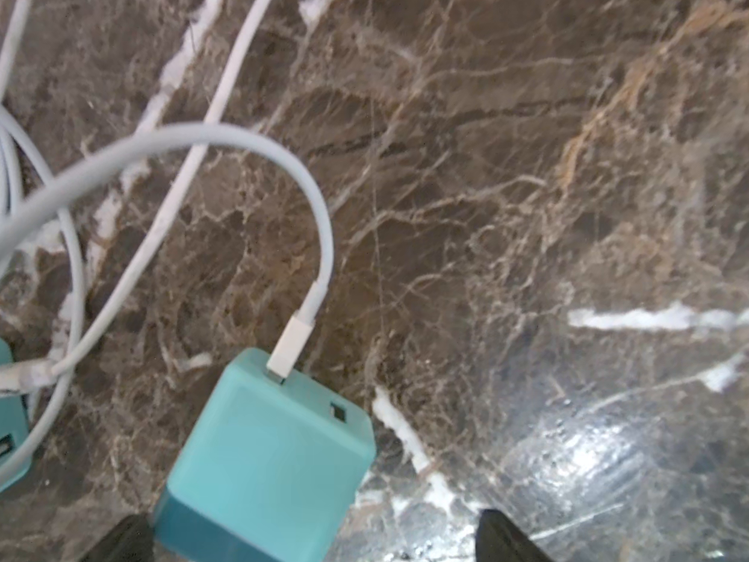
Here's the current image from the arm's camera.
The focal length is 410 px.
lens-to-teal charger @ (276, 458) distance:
9 cm
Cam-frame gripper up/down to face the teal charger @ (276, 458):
up
